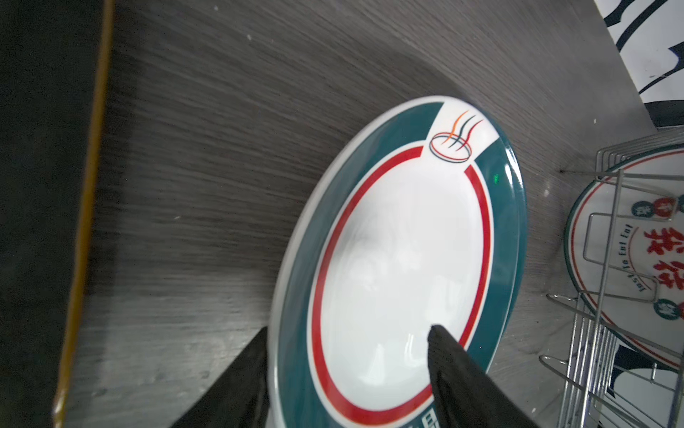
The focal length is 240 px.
depth order pixel [623, 406] vs pixel [352, 74] - farther = pixel [623, 406]
pixel [126, 152] camera range = 9 cm
pixel [113, 235] camera range = 10 cm
range to pixel [415, 371] = 16 cm
pixel [216, 368]-pixel [584, 63] closer to camera = pixel [216, 368]
est. distance pixel [415, 371] to pixel [113, 235] = 18 cm
pixel [352, 74]–pixel [584, 63] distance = 34 cm
